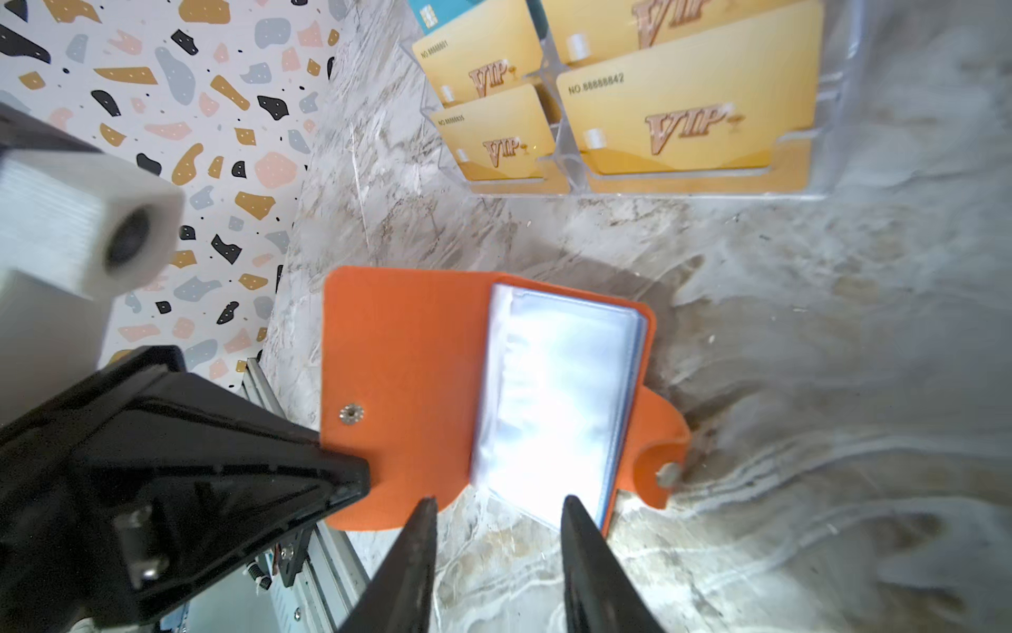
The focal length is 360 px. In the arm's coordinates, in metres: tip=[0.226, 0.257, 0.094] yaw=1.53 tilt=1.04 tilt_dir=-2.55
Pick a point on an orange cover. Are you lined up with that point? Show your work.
Orange cover: at (406, 322)
Spot straight below the gripper: (600, 491)
Error right in the picture ≈ -0.036 m
Error up in the picture ≈ 0.056 m
Picture right, in the arm's axes = (cos(yaw), sin(yaw)) = (cos(1.53), sin(1.53)) = (0.041, 0.999)
Picture up, in the arm's axes = (-sin(yaw), cos(yaw)) = (-0.999, 0.041)
Move = error right * picture right + error up * picture up = -0.036 * (0.041, 0.999) + 0.056 * (-0.999, 0.041) = (-0.057, -0.034) m
Goal = tip + move = (0.226, 0.257) + (-0.057, -0.034) = (0.169, 0.223) m
Distance to move = sqrt((-0.057)^2 + (-0.034)^2) = 0.066 m
Lined up (within 0.02 m)? 0.066 >= 0.02, so no
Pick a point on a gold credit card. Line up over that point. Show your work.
Gold credit card: at (693, 104)
Spot straight below the gripper: (600, 491)
Error right in the picture ≈ 0.055 m
Error up in the picture ≈ 0.120 m
Picture right, in the arm's axes = (cos(yaw), sin(yaw)) = (cos(1.53), sin(1.53)) = (0.041, 0.999)
Picture up, in the arm's axes = (-sin(yaw), cos(yaw)) = (-0.999, 0.041)
Move = error right * picture right + error up * picture up = 0.055 * (0.041, 0.999) + 0.120 * (-0.999, 0.041) = (-0.118, 0.060) m
Goal = tip + move = (0.226, 0.257) + (-0.118, 0.060) = (0.108, 0.317) m
Distance to move = sqrt((-0.118)^2 + 0.060^2) = 0.132 m
Already lined up (within 0.02 m)? 0.132 >= 0.02, so no
